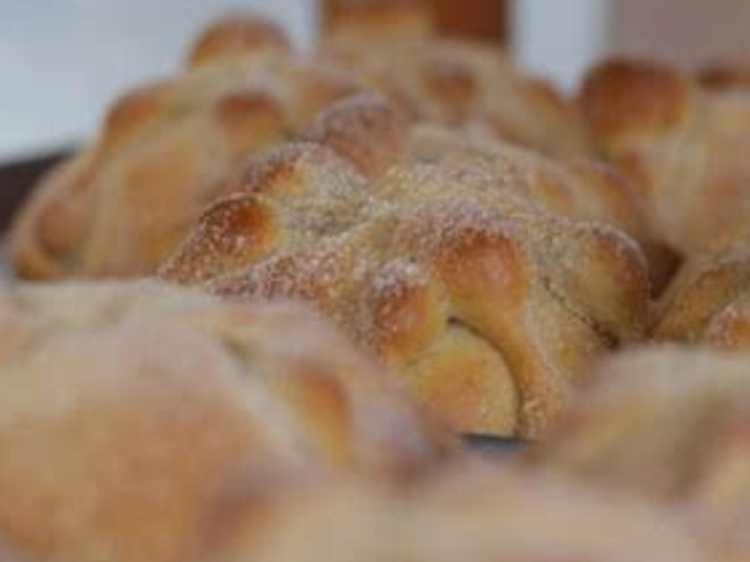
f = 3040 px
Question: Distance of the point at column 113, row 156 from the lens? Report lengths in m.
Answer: 0.965

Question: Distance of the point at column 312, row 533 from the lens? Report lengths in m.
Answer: 0.491

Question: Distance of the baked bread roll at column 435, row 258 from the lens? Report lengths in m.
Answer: 0.730

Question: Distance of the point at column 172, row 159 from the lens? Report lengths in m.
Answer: 0.934

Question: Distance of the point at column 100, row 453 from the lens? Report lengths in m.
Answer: 0.541

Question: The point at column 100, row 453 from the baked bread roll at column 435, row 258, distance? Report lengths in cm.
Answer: 19.8

